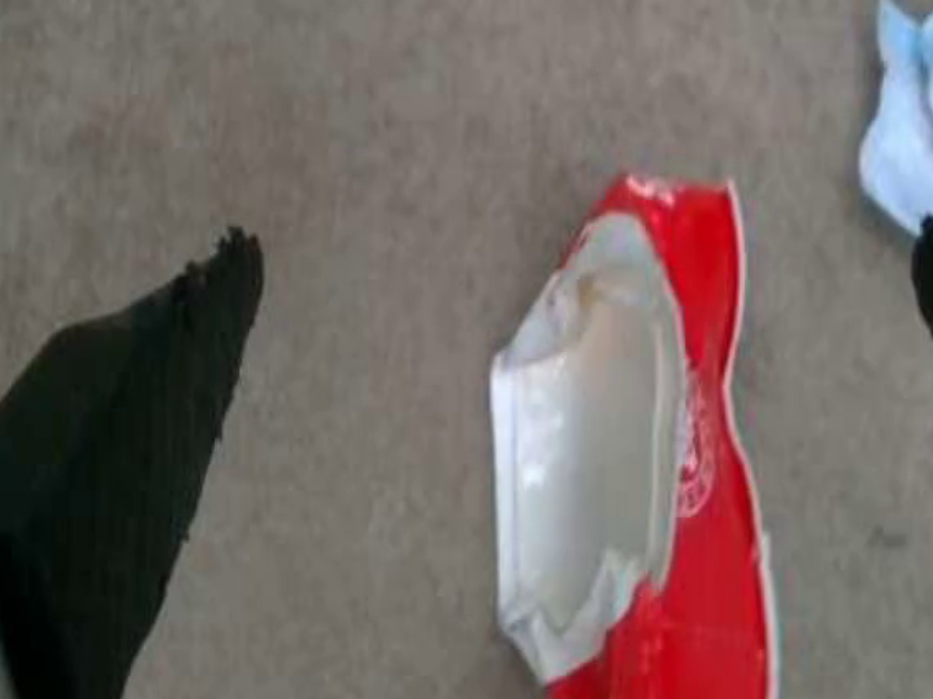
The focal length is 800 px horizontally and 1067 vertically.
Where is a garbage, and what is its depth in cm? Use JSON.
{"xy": [634, 549], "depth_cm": 23.0}
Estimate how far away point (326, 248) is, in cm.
25.4
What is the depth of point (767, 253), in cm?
32.7
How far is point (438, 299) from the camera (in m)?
0.266
